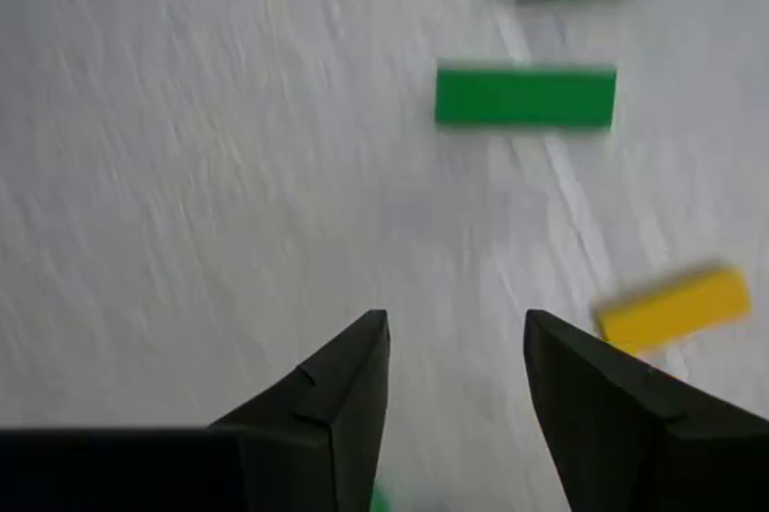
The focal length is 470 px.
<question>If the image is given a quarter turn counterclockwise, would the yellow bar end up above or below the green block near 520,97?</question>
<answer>above</answer>
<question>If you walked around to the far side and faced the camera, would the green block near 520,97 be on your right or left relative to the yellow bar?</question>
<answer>right</answer>
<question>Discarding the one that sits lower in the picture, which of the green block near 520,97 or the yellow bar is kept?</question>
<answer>the green block</answer>
